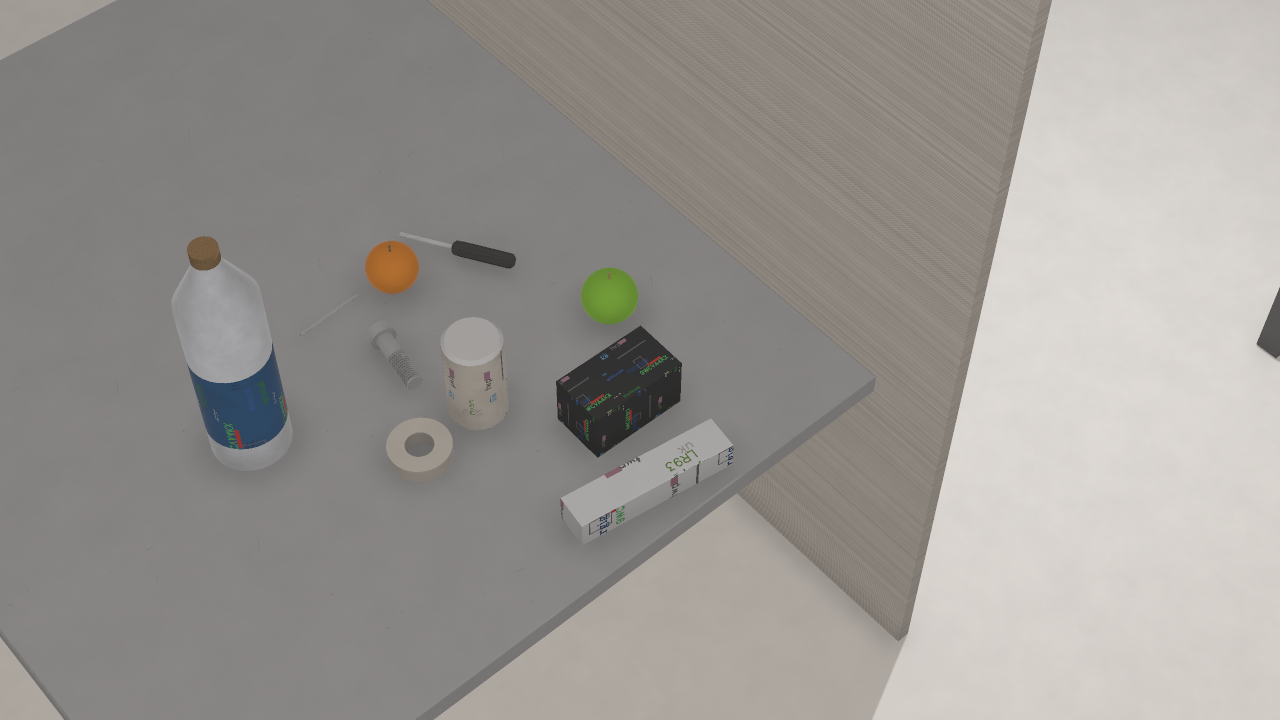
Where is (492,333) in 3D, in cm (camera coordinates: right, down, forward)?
(-15.4, -2.8, 204.7)

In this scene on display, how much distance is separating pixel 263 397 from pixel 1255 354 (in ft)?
5.83

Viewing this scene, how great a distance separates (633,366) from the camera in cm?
208.8

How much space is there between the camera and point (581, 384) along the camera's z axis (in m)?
2.07

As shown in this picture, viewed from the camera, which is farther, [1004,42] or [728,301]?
[728,301]

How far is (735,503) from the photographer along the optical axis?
295.3 cm

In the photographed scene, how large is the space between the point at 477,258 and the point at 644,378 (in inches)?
11.68

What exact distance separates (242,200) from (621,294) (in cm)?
49.2

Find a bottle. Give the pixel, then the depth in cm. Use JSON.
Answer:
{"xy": [231, 360], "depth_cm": 193.8}

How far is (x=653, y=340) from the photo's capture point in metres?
2.11

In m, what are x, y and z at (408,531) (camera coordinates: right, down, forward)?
(-0.242, 0.179, 2.040)

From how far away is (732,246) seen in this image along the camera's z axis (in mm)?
2566

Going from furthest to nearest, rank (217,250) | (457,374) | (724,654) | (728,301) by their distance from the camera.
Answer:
(724,654) → (728,301) → (457,374) → (217,250)

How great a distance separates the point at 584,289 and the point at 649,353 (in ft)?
0.44

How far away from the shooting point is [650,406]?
82.91 inches

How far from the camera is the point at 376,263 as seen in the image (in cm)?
219.9

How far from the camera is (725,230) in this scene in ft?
8.39

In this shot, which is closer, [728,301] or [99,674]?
[99,674]
